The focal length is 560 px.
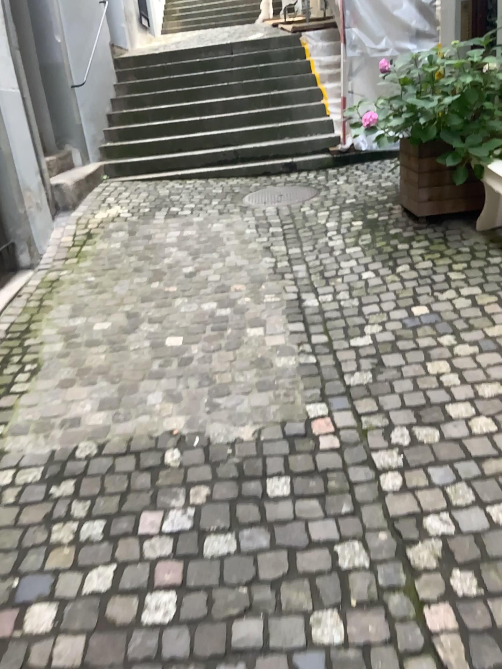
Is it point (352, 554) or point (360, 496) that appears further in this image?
point (360, 496)

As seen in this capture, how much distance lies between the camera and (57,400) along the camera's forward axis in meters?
2.54

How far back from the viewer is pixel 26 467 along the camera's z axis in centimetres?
213

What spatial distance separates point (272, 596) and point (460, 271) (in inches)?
87.2

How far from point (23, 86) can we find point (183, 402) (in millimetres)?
3270

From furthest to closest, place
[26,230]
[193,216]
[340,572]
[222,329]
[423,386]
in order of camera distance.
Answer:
[193,216], [26,230], [222,329], [423,386], [340,572]

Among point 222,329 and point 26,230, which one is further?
point 26,230

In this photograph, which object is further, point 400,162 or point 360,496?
point 400,162

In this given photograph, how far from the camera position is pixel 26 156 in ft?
13.5

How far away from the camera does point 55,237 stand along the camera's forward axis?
462cm

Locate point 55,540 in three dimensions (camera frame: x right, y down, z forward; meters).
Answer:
(-0.63, 0.69, 1.80)

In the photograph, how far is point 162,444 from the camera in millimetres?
2186

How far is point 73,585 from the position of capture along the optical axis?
5.40 feet

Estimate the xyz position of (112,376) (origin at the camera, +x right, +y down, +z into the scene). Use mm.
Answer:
(-652, 233, 2664)

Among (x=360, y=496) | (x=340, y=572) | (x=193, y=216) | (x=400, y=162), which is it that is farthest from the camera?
(x=193, y=216)

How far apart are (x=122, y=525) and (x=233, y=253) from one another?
2.46 m

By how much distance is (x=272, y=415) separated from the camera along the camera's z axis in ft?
7.54

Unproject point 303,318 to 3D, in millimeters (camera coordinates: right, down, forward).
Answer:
(286, -45, 3004)

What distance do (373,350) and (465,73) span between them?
2.01m

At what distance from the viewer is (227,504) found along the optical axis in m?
1.88

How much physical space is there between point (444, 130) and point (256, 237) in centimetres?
149

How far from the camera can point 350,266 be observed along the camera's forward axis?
11.5 feet

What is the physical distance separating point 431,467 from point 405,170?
95.6 inches
